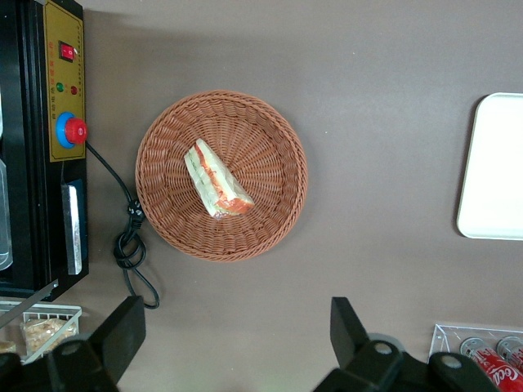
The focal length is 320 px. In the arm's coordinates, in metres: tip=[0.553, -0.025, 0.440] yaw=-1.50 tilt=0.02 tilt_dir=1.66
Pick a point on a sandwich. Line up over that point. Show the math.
Sandwich: pixel (216, 181)
Spot straight below the gripper: (261, 190)
Error right in the image ≈ -0.065 m
Error up in the image ≈ 0.027 m
Image right, in the arm's axes = (cos(yaw), sin(yaw)) = (cos(-1.50), sin(-1.50)) = (0.071, -0.997)
Image up, in the arm's axes = (-sin(yaw), cos(yaw)) = (0.997, 0.071)
Move = error right × image right + error up × image up = -0.065 × (0.071, -0.997) + 0.027 × (0.997, 0.071) = (0.022, 0.067) m
New position = tip + move = (0.553, -0.025) + (0.022, 0.067) = (0.575, 0.042) m
Length of the move = √(0.022² + 0.067²) = 0.071 m
Lined up before moving (within 0.02 m)? 0.071 ≥ 0.02, so no
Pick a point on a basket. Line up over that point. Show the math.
Basket: pixel (270, 139)
Spot straight below the gripper: (261, 190)
Error right in the image ≈ 0.018 m
Error up in the image ≈ 0.092 m
Image right, in the arm's axes = (cos(yaw), sin(yaw)) = (cos(-1.50), sin(-1.50)) = (0.071, -0.997)
Image up, in the arm's axes = (-sin(yaw), cos(yaw)) = (0.997, 0.071)
Move = error right × image right + error up × image up = 0.018 × (0.071, -0.997) + 0.092 × (0.997, 0.071) = (0.093, -0.011) m
New position = tip + move = (0.553, -0.025) + (0.093, -0.011) = (0.646, -0.036) m
Length of the move = √(0.093² + (-0.011)²) = 0.094 m
Lined up before moving (within 0.02 m)? 0.094 ≥ 0.02, so no
